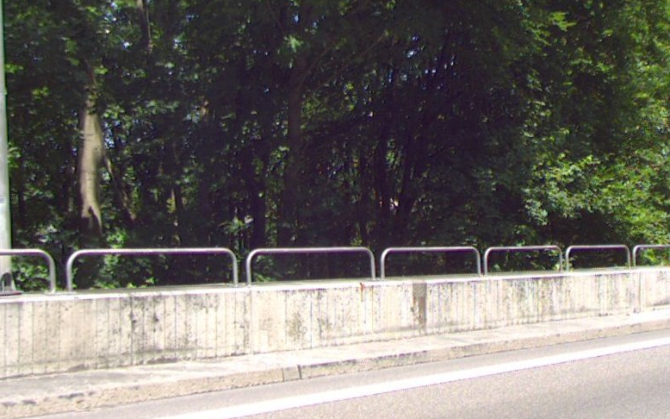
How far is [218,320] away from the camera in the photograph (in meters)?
8.82

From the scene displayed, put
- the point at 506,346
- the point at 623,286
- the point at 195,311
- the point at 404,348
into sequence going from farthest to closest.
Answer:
1. the point at 623,286
2. the point at 506,346
3. the point at 404,348
4. the point at 195,311

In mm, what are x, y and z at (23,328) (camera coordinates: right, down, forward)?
(-2731, 1006, 7334)

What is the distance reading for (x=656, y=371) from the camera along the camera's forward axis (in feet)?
30.3

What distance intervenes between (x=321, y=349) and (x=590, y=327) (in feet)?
15.7

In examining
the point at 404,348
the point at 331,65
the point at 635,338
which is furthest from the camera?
the point at 331,65

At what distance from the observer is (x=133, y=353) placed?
809 centimetres

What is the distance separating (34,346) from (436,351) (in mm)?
4657

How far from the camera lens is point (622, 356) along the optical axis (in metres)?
10.3

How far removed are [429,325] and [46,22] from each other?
7224 mm

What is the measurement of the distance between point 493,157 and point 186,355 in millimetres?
12441

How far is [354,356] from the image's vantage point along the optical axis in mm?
9139

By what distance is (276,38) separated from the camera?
712 inches

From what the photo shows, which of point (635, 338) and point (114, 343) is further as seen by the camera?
point (635, 338)

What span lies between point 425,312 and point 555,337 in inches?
78.3

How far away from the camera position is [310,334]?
968 cm

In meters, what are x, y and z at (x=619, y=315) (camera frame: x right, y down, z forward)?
(4.46, 1.61, 13.74)

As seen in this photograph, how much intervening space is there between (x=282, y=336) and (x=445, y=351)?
2.01 m

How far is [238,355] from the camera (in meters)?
8.84

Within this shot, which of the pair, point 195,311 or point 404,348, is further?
point 404,348

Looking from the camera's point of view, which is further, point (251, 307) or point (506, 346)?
point (506, 346)

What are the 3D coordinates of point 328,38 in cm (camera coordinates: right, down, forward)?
(-14, -300, 1566)

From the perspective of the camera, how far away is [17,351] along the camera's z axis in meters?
7.29
